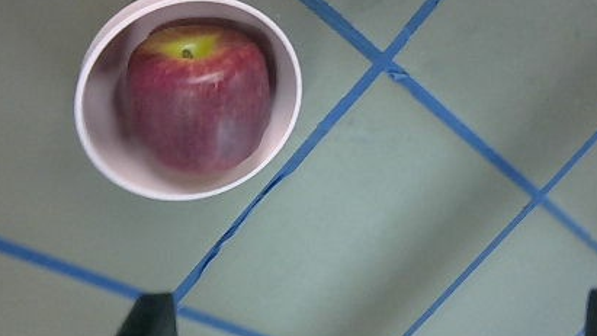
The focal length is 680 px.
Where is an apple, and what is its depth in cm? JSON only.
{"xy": [198, 86], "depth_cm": 34.1}
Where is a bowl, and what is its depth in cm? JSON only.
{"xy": [121, 159], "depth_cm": 37.2}
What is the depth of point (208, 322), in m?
0.521
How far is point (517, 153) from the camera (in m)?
0.565
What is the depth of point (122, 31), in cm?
36.1
